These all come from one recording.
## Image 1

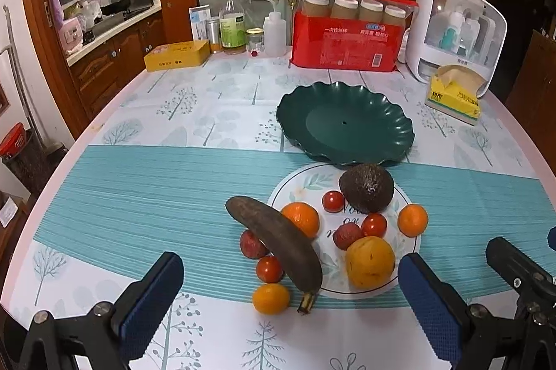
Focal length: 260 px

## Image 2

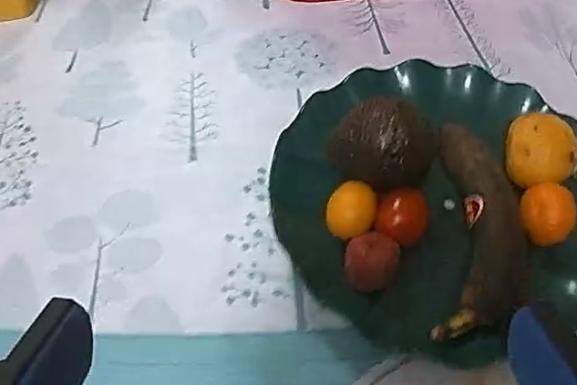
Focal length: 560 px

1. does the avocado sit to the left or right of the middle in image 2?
right
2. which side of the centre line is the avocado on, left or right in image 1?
right
